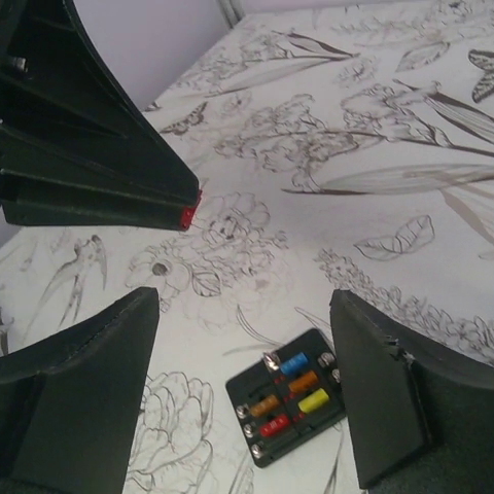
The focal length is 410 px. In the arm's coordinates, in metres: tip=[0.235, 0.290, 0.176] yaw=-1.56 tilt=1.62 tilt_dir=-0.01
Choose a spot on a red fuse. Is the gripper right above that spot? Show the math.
Red fuse: pixel (281, 422)
Going straight down, the gripper lands at: (341, 438)
Gap right in the picture ≈ -0.033 m
Gap up in the picture ≈ 0.006 m
Picture right, in the arm's axes = (cos(yaw), sin(yaw)) = (cos(-1.56), sin(-1.56)) = (0.011, -1.000)
Picture up, in the arm's axes = (-sin(yaw), cos(yaw)) = (1.000, 0.011)
Move = gap right × picture right + gap up × picture up = -0.033 × (0.011, -1.000) + 0.006 × (1.000, 0.011) = (0.006, 0.033) m
Goal = tip + move = (0.235, 0.290) + (0.006, 0.033) = (0.241, 0.323) m
Length of the move = √(0.006² + 0.033²) = 0.034 m
Lined up (within 0.02 m)? 0.034 ≥ 0.02, so no
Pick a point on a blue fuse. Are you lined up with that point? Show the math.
Blue fuse: pixel (297, 362)
Going straight down, the gripper lands at: (341, 438)
Gap right in the picture ≈ -0.018 m
Gap up in the picture ≈ 0.044 m
Picture right, in the arm's axes = (cos(yaw), sin(yaw)) = (cos(-1.56), sin(-1.56)) = (0.011, -1.000)
Picture up, in the arm's axes = (-sin(yaw), cos(yaw)) = (1.000, 0.011)
Move = gap right × picture right + gap up × picture up = -0.018 × (0.011, -1.000) + 0.044 × (1.000, 0.011) = (0.044, 0.018) m
Goal = tip + move = (0.235, 0.290) + (0.044, 0.018) = (0.279, 0.308) m
Length of the move = √(0.044² + 0.018²) = 0.048 m
Lined up (within 0.02 m)? 0.048 ≥ 0.02, so no
